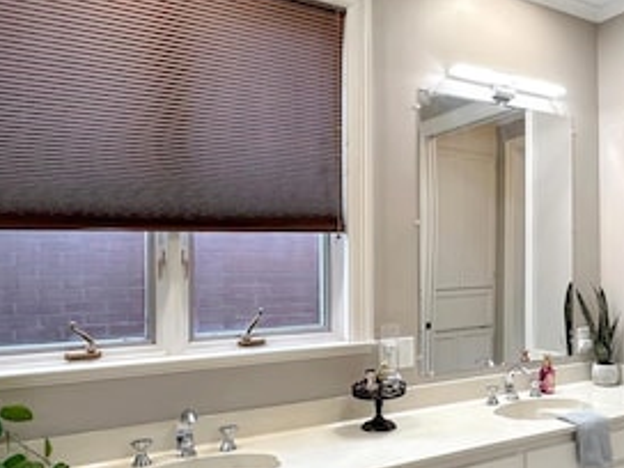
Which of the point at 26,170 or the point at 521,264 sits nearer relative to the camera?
the point at 26,170

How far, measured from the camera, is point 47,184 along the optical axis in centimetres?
201

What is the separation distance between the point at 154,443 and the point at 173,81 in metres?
1.16

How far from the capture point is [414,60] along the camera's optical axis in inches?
97.8

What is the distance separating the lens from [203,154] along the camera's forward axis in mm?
2175

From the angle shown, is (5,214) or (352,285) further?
(352,285)

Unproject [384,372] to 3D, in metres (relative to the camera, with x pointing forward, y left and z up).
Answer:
(2.21, -0.28, -0.51)

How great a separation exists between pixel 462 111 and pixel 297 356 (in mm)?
1240

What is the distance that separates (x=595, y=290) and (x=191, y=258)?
1877mm

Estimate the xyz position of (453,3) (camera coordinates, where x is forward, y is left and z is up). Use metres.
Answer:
(2.58, -0.62, 0.98)

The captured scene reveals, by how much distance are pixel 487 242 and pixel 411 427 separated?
91 cm

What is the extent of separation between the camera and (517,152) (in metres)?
2.70

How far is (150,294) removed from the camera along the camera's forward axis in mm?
2212

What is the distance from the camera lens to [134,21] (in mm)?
2132

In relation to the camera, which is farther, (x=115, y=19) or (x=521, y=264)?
(x=521, y=264)

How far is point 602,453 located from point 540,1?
2036mm

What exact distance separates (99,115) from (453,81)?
1.34 meters

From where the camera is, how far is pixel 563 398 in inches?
97.0

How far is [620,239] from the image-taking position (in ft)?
8.85

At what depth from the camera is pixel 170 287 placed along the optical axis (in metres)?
2.21

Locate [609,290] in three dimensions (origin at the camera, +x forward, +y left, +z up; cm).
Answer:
(274, -147, -28)
